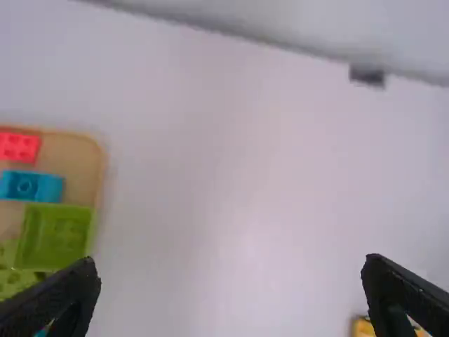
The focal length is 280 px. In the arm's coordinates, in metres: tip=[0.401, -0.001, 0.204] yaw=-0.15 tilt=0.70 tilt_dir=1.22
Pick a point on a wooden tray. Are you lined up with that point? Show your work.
Wooden tray: pixel (74, 158)
Where the gripper would land if lowered straight down: (198, 244)
Gap right in the picture ≈ -0.147 m
Gap up in the picture ≈ 0.098 m
Picture right, in the arm's axes = (cos(yaw), sin(yaw)) = (cos(-0.15), sin(-0.15)) = (0.989, -0.149)
Picture up, in the arm's axes = (-sin(yaw), cos(yaw)) = (0.149, 0.989)
Move = gap right * picture right + gap up * picture up = -0.147 * (0.989, -0.149) + 0.098 * (0.149, 0.989) = (-0.131, 0.119) m
New position = tip + move = (0.401, -0.001) + (-0.131, 0.119) = (0.270, 0.118) m
Distance to move = sqrt((-0.131)^2 + 0.119^2) = 0.177 m
Lined up (within 0.02 m)? 0.177 >= 0.02, so no
